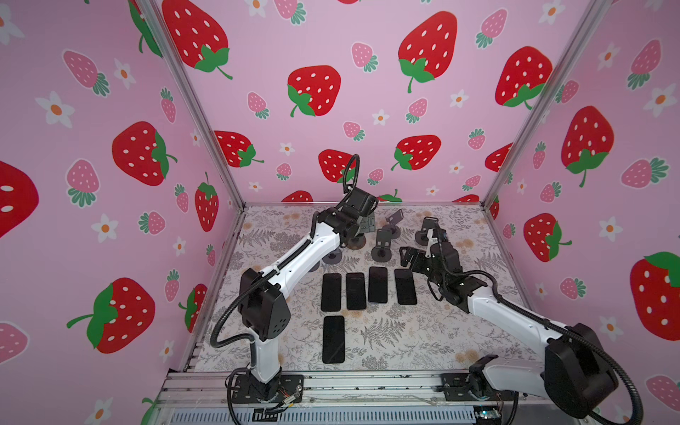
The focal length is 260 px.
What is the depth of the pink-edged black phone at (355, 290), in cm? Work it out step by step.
True size ≈ 13.8 cm
Endpoints: (355, 272), (355, 309)
Apparent size = 309 - 272 = 37 px
Distance = focal length · true size / apparent size = 260 · 13.8 / 37 = 97.0 cm
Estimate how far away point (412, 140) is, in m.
1.019
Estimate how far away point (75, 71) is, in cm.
51.8
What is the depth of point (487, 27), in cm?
75.0
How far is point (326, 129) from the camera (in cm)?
97.8
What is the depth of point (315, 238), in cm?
55.4
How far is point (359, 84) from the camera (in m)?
0.863
